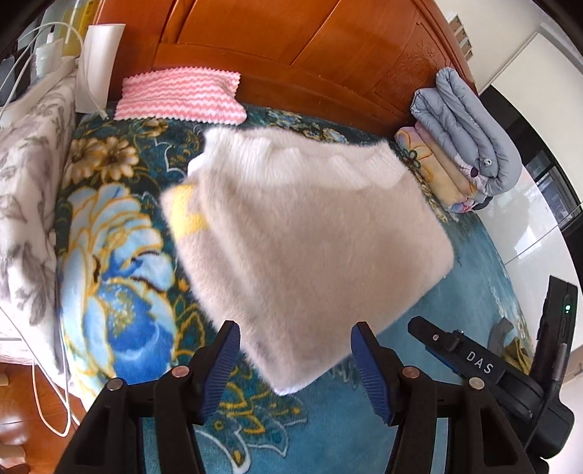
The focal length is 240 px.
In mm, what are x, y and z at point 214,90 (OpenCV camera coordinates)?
(-135, -263, 351)

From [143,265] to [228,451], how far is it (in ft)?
0.612

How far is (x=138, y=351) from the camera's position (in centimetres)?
15.2

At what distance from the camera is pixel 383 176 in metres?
0.288

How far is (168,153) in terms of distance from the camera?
280 millimetres

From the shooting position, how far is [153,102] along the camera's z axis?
11.68 inches

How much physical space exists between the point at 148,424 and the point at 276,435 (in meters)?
0.116

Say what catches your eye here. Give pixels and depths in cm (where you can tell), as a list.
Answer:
- grey floral pillow [19, 183]
- teal floral blanket [327, 434]: 18.0 cm
- wooden headboard [308, 41]
- pink-and-white wavy cloth [181, 96]: 32.9 cm
- folded fluffy pale pink-white sweater [308, 238]: 18.3 cm

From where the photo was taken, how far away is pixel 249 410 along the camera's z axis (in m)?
0.167

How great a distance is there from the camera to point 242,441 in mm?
146

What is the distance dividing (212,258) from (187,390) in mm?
106

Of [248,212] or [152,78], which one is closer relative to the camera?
[248,212]

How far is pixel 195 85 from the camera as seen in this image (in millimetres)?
340

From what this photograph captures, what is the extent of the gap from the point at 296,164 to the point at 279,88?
0.378 meters

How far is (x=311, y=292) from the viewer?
0.161 meters

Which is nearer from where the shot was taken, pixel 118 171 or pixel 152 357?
pixel 152 357

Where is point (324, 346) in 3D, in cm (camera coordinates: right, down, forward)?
(2.2, 7.3, 14.6)

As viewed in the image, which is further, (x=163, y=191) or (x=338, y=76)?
(x=338, y=76)
